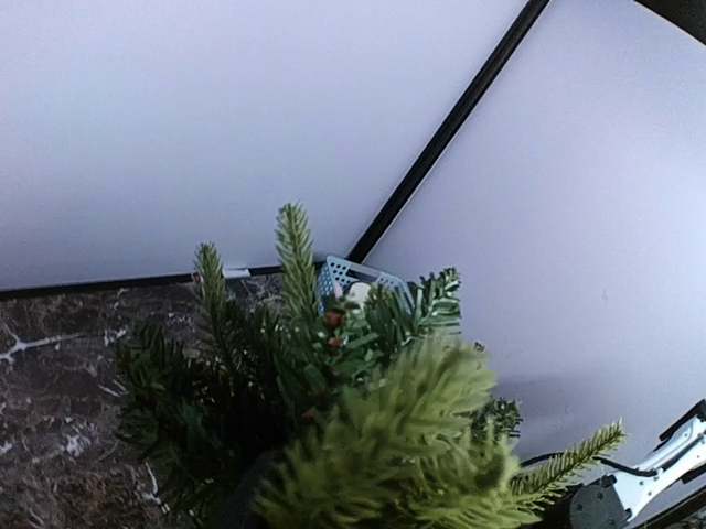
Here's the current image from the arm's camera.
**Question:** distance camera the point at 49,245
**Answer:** 44.3 centimeters

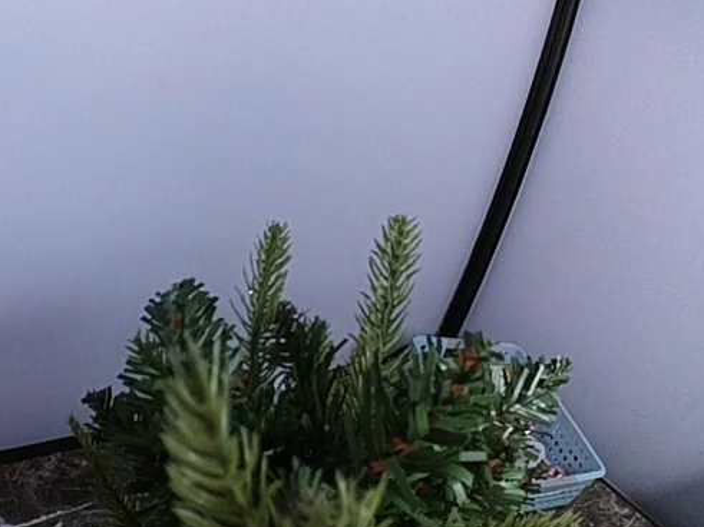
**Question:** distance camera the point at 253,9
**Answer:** 41.2 centimeters

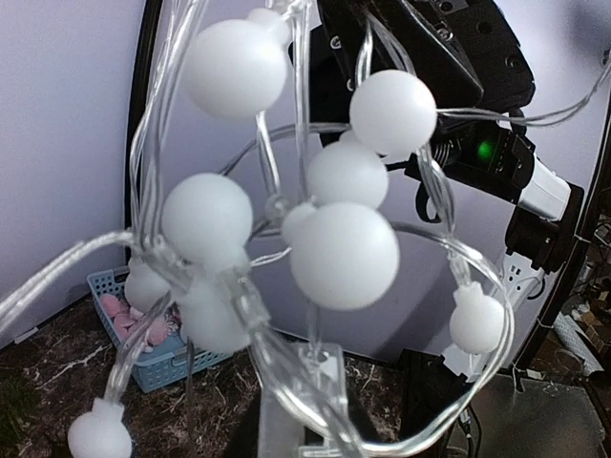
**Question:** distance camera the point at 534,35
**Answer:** 44.1 centimeters

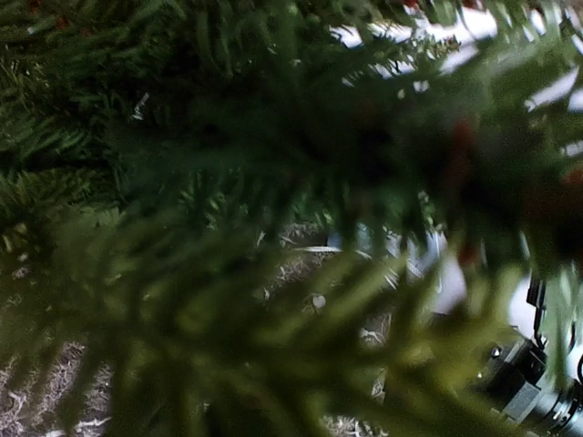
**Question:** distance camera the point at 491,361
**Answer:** 17.1 centimeters

